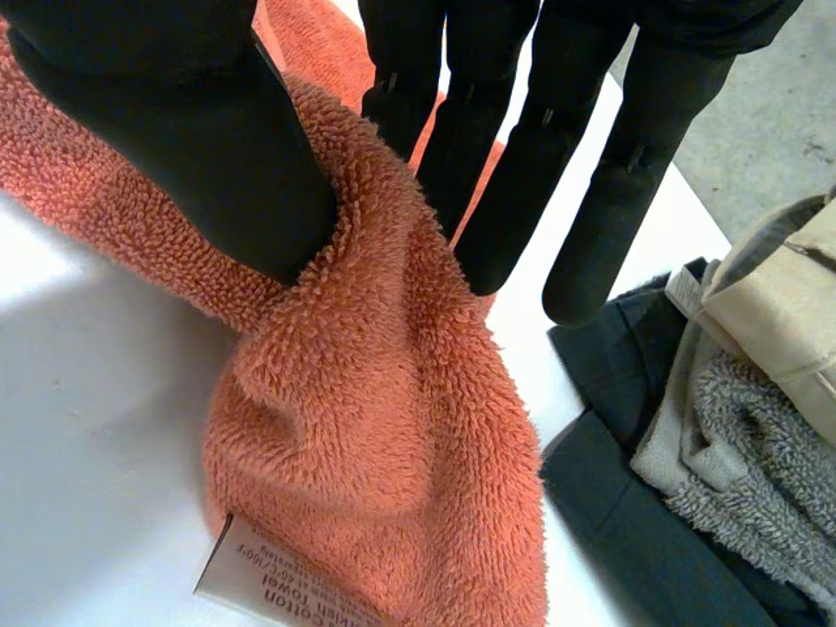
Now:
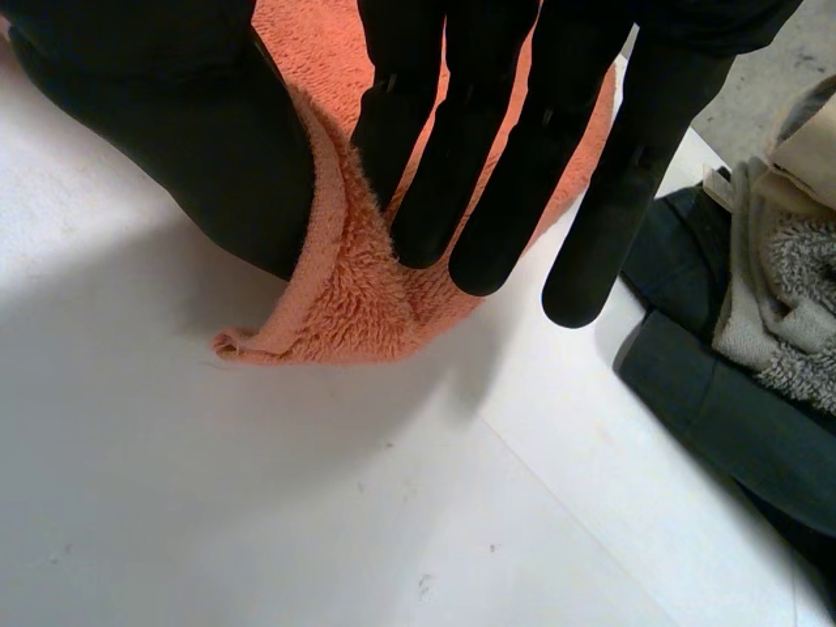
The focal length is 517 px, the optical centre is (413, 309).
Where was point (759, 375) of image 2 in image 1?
[667, 500]
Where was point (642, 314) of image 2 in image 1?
[579, 411]
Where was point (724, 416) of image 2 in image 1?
[625, 536]
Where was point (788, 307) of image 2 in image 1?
[705, 441]
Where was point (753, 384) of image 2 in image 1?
[661, 507]
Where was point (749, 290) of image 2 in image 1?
[677, 414]
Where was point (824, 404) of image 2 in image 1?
[722, 540]
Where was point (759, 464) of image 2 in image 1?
[648, 589]
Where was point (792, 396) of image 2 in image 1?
[694, 526]
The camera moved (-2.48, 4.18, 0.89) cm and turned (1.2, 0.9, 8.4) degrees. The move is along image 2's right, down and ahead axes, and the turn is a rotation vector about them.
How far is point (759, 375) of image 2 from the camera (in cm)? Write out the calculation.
In image 1: (667, 500)
Lens distortion: small
Corrected for the turn = (667, 500) rotated by (-1.2, -0.9, -8.4) degrees = (685, 472)
Disparity in y = 472 - 375 = 97 px
Pixels from centre = 472 - 309 = 163 px
Depth = (focal length · move down - pixels from centre · move ahead) / disparity = (517 · 4.18 - 163 · 0.89) / 97 = (2161.06 - 145.07) / 97 = 2015.99 / 97 = 20.8 cm
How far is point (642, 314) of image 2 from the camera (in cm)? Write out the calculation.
In image 1: (579, 411)
Lens distortion: small
Corrected for the turn = (579, 411) rotated by (-1.2, -0.9, -8.4) degrees = (585, 397)
Disparity in y = 397 - 314 = 83 px
Pixels from centre = 397 - 309 = 88 px
Depth = (focal length · move down - pixels from centre · move ahead) / disparity = (517 · 4.18 - 88 · 0.89) / 83 = (2161.06 - 78.32) / 83 = 2082.74 / 83 = 25.1 cm
